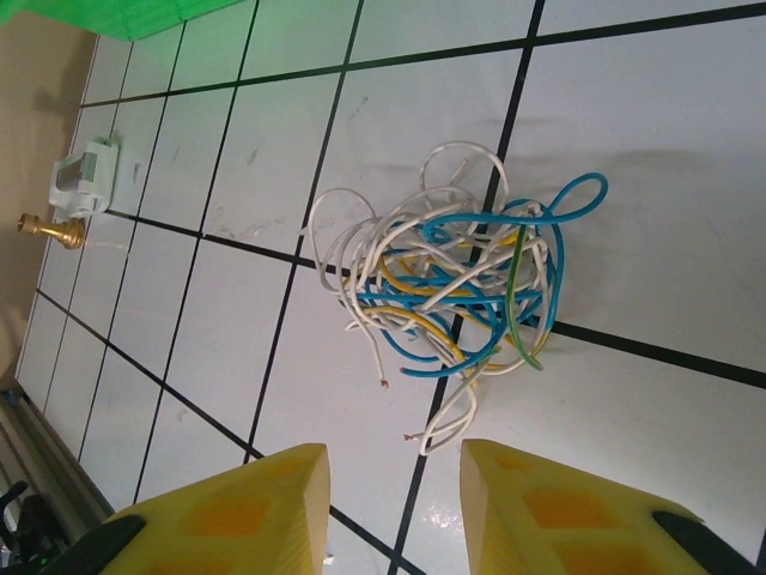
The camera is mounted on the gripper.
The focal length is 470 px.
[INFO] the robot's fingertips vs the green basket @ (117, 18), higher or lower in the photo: lower
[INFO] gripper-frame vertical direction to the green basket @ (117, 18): up
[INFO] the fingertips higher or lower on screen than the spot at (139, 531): higher
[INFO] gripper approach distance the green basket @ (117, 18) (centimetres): 34.5
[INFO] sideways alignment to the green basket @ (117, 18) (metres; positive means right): -0.206
